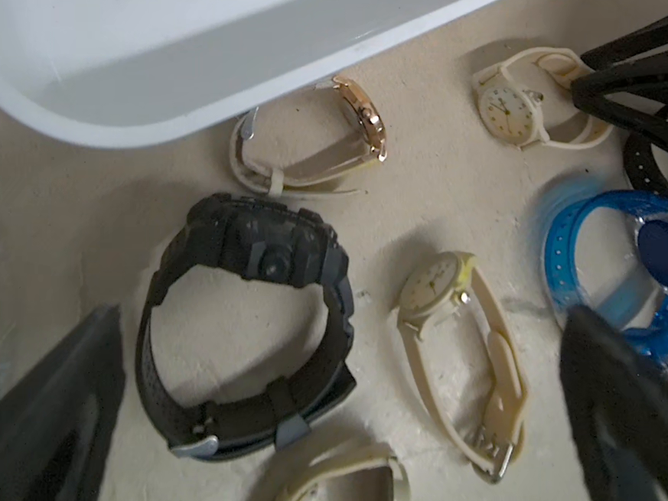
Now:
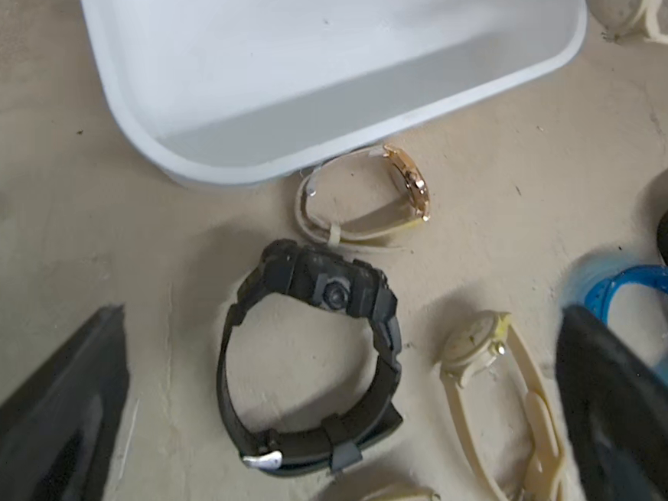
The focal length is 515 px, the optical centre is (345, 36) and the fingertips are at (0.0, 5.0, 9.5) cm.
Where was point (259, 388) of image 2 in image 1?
[192, 358]
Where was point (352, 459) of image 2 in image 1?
[299, 432]
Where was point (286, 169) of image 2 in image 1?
[211, 121]
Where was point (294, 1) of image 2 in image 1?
out of view
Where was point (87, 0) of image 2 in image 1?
out of view
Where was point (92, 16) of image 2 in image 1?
out of view
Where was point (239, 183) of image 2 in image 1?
[148, 145]
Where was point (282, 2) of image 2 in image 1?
out of view
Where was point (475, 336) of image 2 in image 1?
[436, 281]
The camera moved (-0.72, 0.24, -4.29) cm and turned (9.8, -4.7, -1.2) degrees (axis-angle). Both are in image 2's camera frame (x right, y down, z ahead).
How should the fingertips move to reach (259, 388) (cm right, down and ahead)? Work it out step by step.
Match in image 1: (192, 358)
Lens distortion: small
Without the rotation = (192, 358) rotated by (-9.8, 4.7, 1.2) degrees = (211, 483)
Shift in y = 483 - 388 = 95 px
Pixels from centre = 483 - 36 = 447 px
Depth = (focal length · move down - pixels from centre · move ahead) / shift = (515 · 0.24 - 447 · (-4.29)) / 95 = (123.6 - (-1917.63)) / 95 = 2041.23 / 95 = 21.5 cm
Right of the camera ≈ -3.6 cm
Down from the camera ≈ 13.8 cm
Offset = (right, down, depth) - fingertips = (-3.6, 13.8, 21.5) - (0.0, 5.0, 9.5) = (-3.6, 8.8, 12.0) cm
Is that point where the fingertips would close? no
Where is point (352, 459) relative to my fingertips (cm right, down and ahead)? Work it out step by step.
Match in image 1: (299, 432)
Lens distortion: small
Without the rotation = (299, 432) rotated by (-9.8, 4.7, 1.2) degrees = (327, 592)
Shift in y = 592 - 459 = 133 px
Pixels from centre = 592 - 36 = 556 px
Depth = (focal length · move down - pixels from centre · move ahead) / shift = (515 · 0.24 - 556 · (-4.29)) / 133 = (123.6 - (-2385.24)) / 133 = 2508.84 / 133 = 18.9 cm
Right of the camera ≈ 0.3 cm
Down from the camera ≈ 14.6 cm
Offset = (right, down, depth) - fingertips = (0.3, 14.6, 18.9) - (0.0, 5.0, 9.5) = (0.3, 9.6, 9.4) cm
Is that point where the fingertips would close? no
